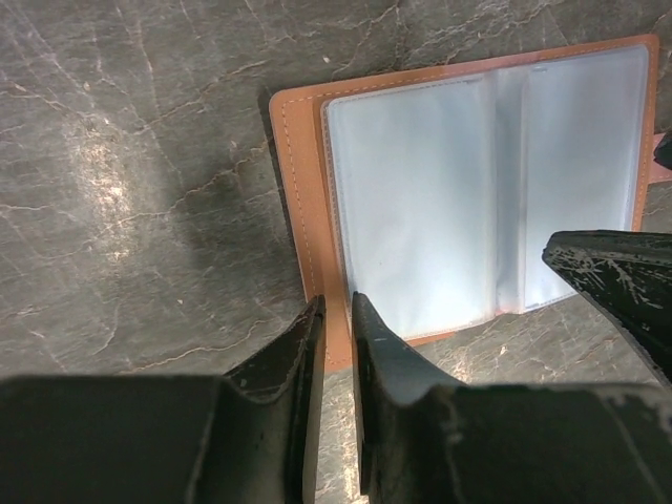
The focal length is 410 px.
please estimate depth for the surface at 437,195
I need it in m. Number only.
0.149

what's the real distance the surface at 437,195 to the surface at 573,361
I need it in m. Number only.
0.132

So how far away from us is the surface at 401,253 in this picture, in m? Number only.
0.153

Which one is less deep in the scene, the surface at 169,405 or the surface at 573,361?
surface at 169,405

